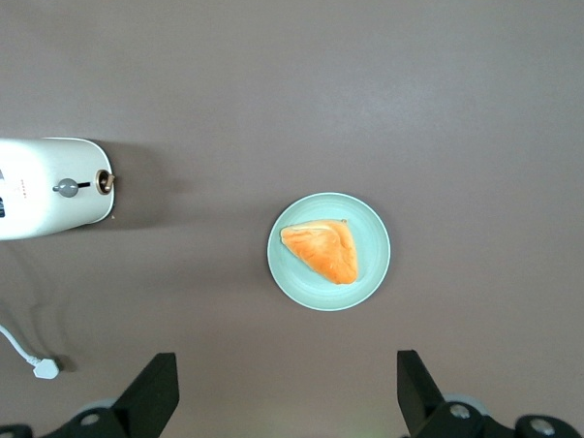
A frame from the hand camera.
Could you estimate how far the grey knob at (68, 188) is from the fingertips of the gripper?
about 17.7 in
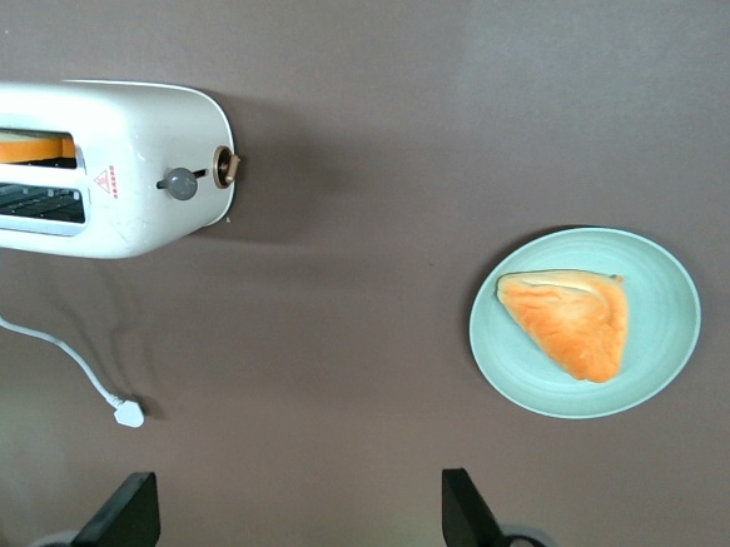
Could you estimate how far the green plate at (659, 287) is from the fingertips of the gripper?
about 16.6 in
